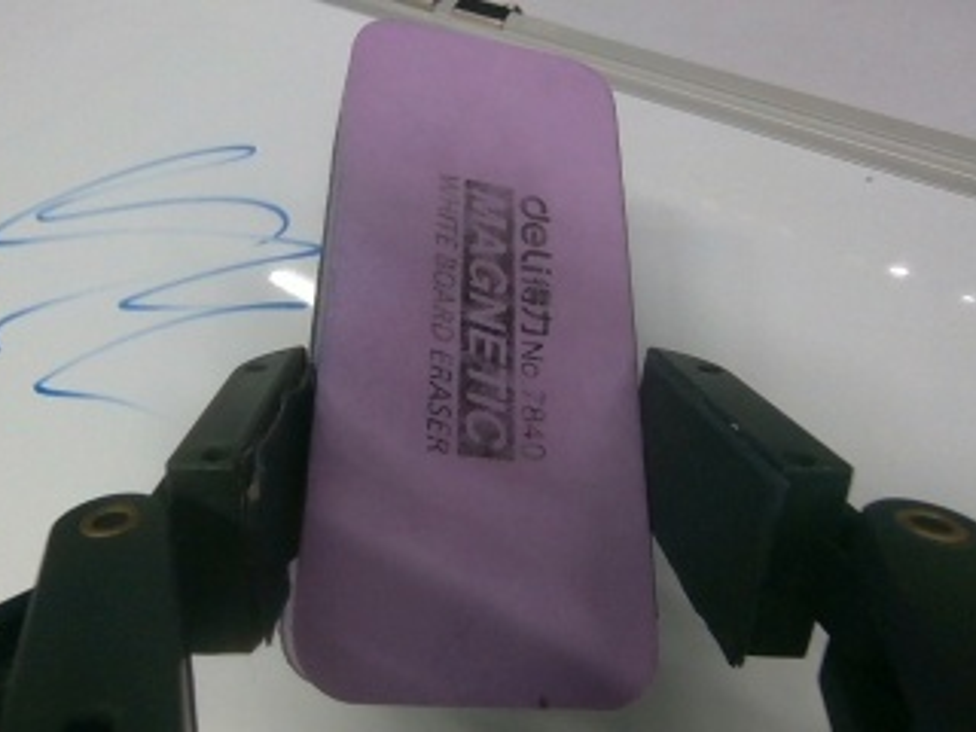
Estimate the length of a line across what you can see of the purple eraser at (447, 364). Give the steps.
Real span: about 4.6 cm
Endpoints: (318, 364), (635, 364)
Span in the image = 635 - 318 = 317 px
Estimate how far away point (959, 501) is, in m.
0.13
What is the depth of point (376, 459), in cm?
8.7
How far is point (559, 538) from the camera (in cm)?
8.7
